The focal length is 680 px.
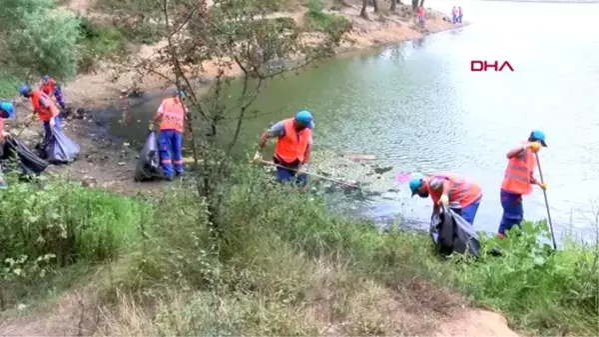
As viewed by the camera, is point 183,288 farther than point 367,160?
No

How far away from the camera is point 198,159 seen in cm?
527

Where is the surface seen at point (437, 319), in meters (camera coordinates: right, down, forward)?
(0.95, 1.03, 4.62)

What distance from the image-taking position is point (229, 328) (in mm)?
3625

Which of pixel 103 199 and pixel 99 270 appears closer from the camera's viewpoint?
pixel 99 270

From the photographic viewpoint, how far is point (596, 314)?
500cm

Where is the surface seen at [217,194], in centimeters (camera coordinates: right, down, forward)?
(-60, 19, 490)

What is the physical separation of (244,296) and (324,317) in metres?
0.53

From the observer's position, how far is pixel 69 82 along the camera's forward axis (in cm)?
1870

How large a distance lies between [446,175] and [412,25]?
1393 inches

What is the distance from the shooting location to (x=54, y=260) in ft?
17.2

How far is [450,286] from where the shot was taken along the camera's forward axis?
521cm

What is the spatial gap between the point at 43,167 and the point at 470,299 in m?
7.16

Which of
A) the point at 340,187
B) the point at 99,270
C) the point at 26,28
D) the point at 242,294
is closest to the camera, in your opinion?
the point at 242,294

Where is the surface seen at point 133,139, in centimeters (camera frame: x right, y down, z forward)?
(-369, -64, 1498)

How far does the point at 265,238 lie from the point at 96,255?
1445 mm

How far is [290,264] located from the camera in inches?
183

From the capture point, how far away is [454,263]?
6426 millimetres

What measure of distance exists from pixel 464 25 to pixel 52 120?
39.5m

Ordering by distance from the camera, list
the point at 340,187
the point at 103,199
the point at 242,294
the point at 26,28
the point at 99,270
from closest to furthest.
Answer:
the point at 242,294, the point at 99,270, the point at 103,199, the point at 340,187, the point at 26,28

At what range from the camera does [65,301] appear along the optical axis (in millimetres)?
4488

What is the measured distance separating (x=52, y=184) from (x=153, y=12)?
1802 mm

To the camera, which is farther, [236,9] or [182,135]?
[182,135]
